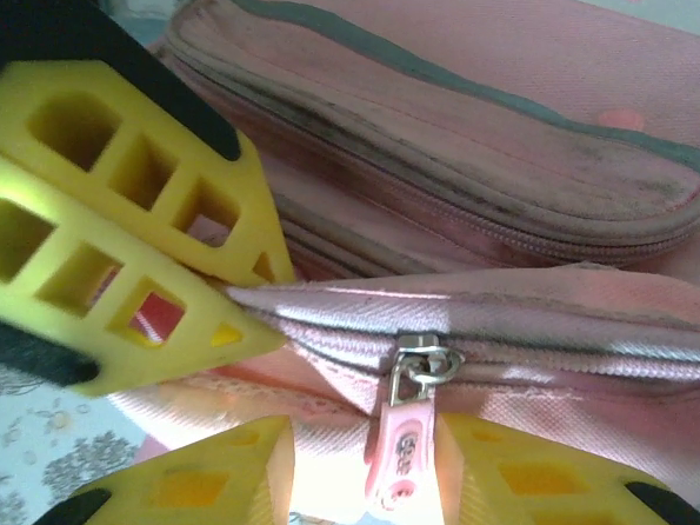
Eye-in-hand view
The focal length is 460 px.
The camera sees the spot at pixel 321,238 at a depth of 136 mm.
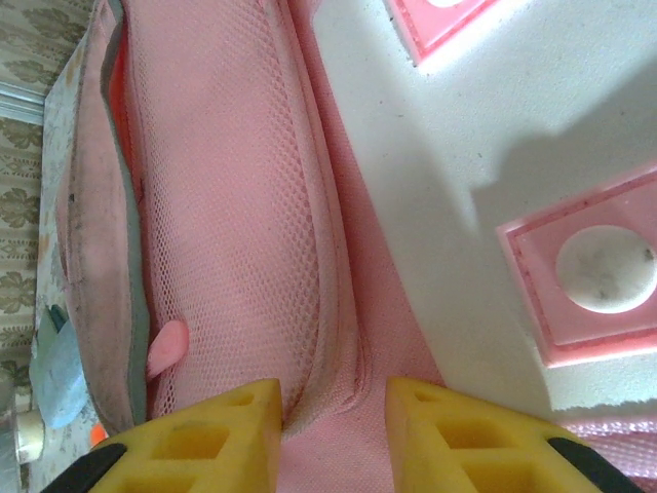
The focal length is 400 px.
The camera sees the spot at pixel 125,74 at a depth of 170 mm.
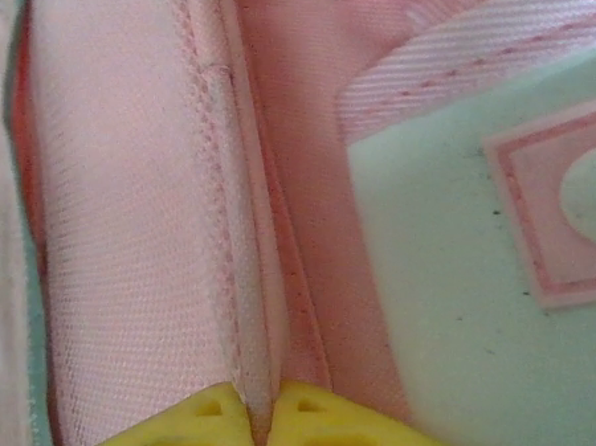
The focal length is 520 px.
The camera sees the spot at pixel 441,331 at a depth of 93 mm.
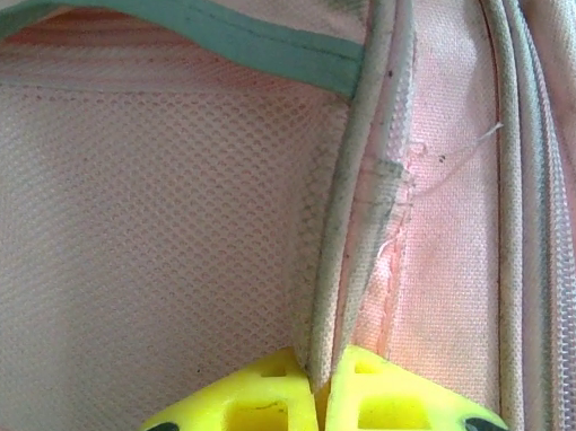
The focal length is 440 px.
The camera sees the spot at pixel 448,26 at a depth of 95 mm.
